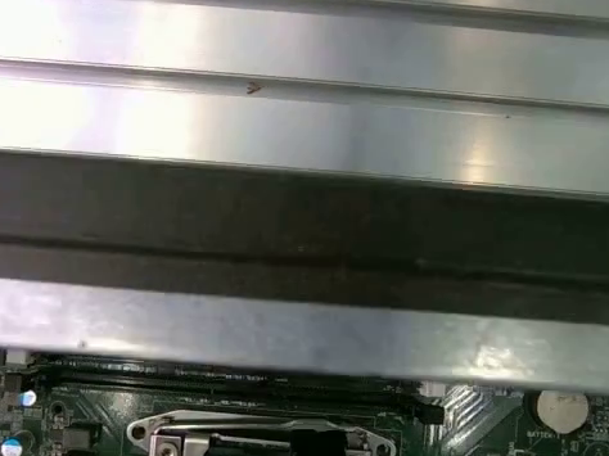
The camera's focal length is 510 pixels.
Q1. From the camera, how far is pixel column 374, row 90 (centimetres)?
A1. About 23.3 cm.

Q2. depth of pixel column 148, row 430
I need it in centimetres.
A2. About 18.7 cm.

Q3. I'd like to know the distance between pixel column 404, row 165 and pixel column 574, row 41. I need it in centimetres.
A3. About 9.4 cm.

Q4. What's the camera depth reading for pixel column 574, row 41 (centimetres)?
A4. About 23.6 cm.

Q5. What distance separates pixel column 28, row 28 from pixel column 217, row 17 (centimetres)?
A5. About 8.4 cm.

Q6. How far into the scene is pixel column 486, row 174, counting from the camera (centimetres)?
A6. About 23.4 cm.

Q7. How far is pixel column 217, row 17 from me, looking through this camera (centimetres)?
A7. About 23.1 cm.

